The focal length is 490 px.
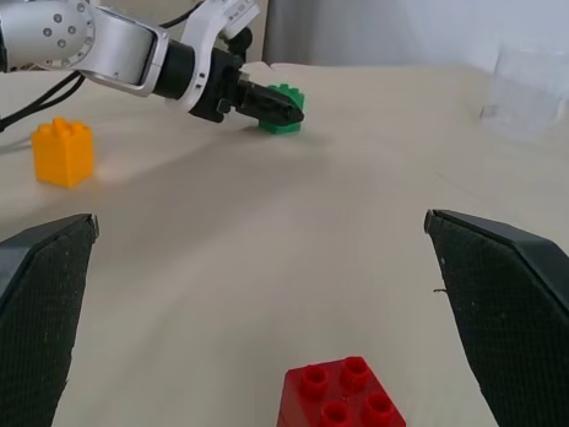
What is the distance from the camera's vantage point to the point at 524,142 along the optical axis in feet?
1.78

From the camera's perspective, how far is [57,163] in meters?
0.33

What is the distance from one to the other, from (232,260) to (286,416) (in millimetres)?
124

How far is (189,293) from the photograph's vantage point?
0.26 meters

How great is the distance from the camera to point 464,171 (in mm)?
452

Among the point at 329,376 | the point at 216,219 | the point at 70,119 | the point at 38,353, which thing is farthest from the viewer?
the point at 70,119

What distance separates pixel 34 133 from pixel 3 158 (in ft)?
0.21

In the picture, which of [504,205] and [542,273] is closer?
[542,273]

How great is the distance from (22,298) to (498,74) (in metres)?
0.60

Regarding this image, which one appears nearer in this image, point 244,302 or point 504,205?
point 244,302

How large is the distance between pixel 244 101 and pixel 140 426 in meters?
0.30

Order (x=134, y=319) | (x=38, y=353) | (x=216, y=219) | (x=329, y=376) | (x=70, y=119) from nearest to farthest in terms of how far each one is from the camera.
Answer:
1. (x=38, y=353)
2. (x=329, y=376)
3. (x=134, y=319)
4. (x=216, y=219)
5. (x=70, y=119)

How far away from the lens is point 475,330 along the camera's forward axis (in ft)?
0.30

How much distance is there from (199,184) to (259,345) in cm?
16.9

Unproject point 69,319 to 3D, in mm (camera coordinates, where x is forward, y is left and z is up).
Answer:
(84, 38, -19)

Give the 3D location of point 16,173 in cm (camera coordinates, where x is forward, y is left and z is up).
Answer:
(34.4, 20.0, 3.0)

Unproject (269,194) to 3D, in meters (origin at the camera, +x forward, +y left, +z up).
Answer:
(0.368, 0.012, 0.015)

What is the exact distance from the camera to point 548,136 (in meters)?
0.57

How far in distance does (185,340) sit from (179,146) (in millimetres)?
235

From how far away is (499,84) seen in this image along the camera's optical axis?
56.6cm

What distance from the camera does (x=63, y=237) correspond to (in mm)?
79

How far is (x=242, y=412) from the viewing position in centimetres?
19.8
